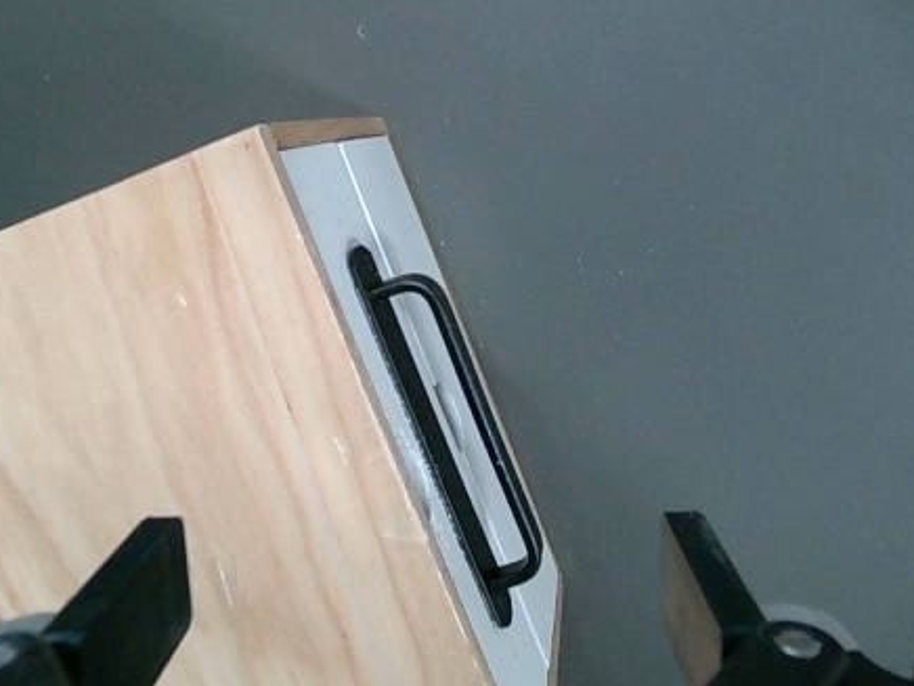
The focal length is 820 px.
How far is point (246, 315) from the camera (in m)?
0.345
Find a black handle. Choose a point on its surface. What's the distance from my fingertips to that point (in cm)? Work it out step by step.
Where the fingertips would meet: at (427, 568), depth ≈ 16.4 cm
Black handle: at (497, 577), depth ≈ 40.9 cm
Ahead = object depth - fingertip depth = 40.9 - 16.4 = 24.5 cm
Right of the fingertips ≈ 2.0 cm
Down from the fingertips ≈ 9.8 cm
Distance = √(ahead² + right² + down²) = √(24.5² + 2.0² + 9.8²) = 26.5 cm
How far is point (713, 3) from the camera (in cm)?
49.7
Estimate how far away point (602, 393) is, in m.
0.553
